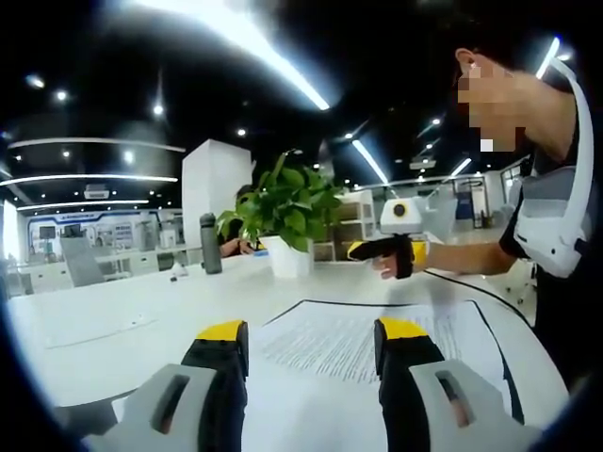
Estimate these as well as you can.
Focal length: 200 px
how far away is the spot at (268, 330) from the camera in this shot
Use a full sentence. The distance between the lens and the spot at (268, 330) is 26.0 cm.
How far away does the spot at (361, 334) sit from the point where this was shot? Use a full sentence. The spot at (361, 334) appears at a camera distance of 22.3 cm.
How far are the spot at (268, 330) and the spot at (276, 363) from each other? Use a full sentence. A straight line from the spot at (268, 330) to the spot at (276, 363) would be 8.3 cm long.
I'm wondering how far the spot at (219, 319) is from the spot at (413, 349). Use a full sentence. The spot at (413, 349) and the spot at (219, 319) are 32.2 cm apart.
